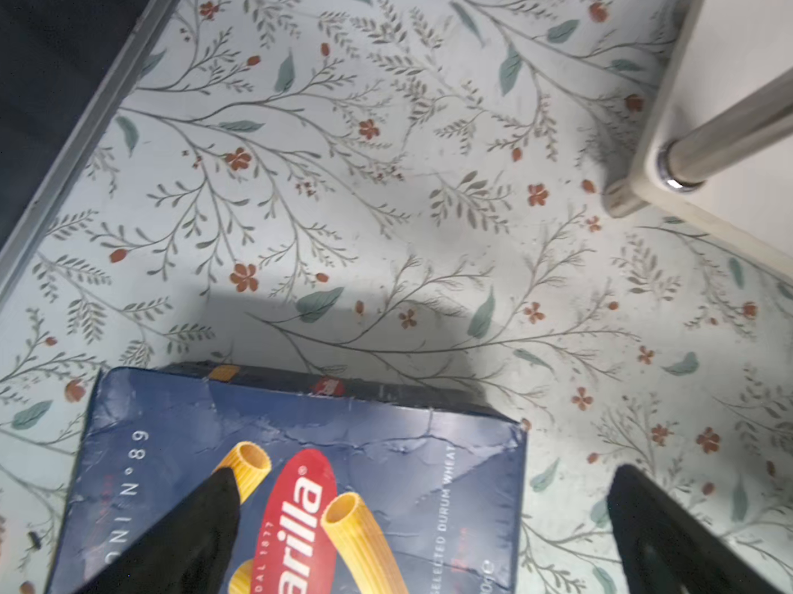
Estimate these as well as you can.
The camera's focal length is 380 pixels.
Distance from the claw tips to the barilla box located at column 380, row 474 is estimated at 0.093 m.
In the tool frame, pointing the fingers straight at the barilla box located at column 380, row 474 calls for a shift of 0.019 m to the left and 0.070 m down.
